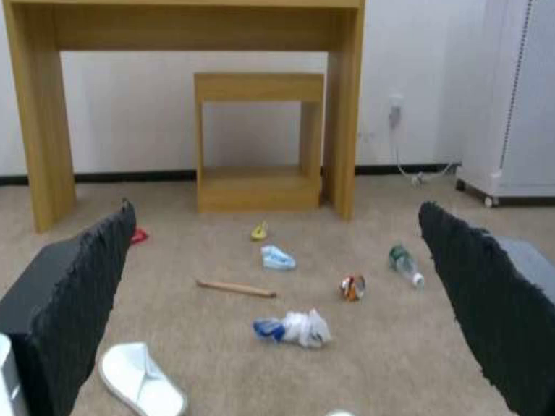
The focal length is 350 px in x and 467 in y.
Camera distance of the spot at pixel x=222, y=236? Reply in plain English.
The depth of the spot at pixel x=222, y=236 is 1.42 m.
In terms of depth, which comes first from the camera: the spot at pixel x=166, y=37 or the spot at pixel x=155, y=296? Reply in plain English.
When the spot at pixel x=166, y=37 and the spot at pixel x=155, y=296 are compared by distance to the camera, the closer is the spot at pixel x=155, y=296.
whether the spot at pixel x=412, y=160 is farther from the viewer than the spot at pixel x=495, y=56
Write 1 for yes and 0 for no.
1
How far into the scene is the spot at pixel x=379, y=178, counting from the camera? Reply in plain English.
From where the picture was taken, the spot at pixel x=379, y=178 is about 2.19 m away.
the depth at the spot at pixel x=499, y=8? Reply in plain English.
The distance between the lens and the spot at pixel x=499, y=8 is 1.72 m.
